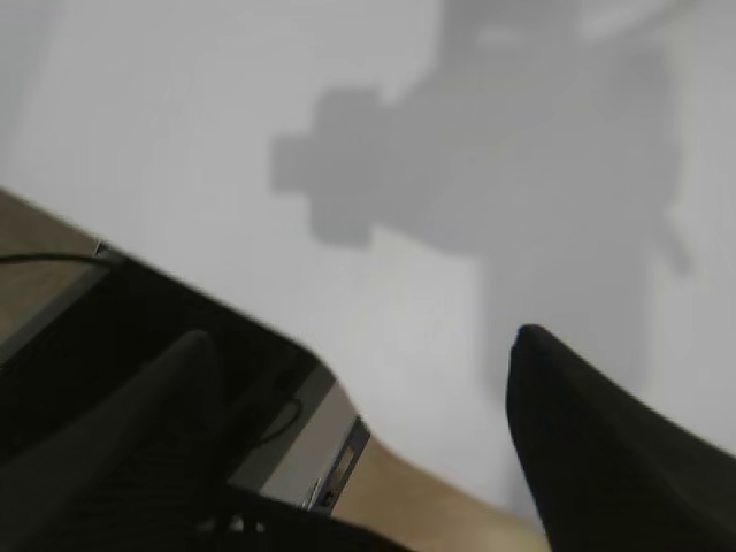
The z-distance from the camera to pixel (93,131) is 224mm.
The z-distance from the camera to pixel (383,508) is 250mm.
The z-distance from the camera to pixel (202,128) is 217mm.
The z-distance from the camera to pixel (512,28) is 194mm.
